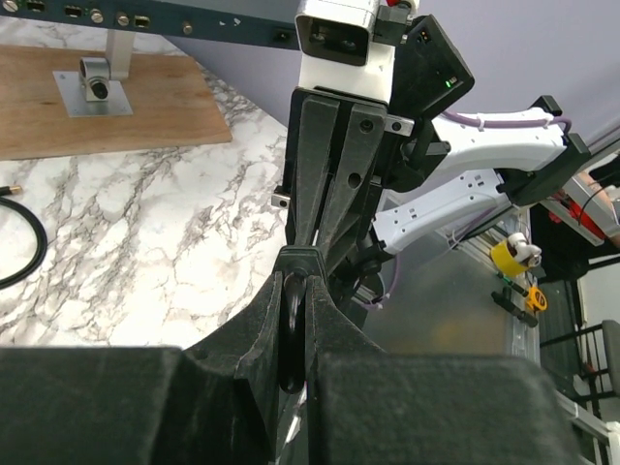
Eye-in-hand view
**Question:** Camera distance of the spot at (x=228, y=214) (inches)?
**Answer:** 26.8 inches.

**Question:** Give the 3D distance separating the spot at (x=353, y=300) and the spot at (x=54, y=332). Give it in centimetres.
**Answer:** 46.8 centimetres.

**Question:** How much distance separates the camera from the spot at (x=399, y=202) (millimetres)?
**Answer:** 914 millimetres.

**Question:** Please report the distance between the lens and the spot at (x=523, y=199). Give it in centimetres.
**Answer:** 51.4 centimetres.

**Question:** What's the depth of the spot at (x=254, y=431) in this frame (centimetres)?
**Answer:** 6.2 centimetres.

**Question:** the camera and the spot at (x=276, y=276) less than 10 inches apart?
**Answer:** Yes.

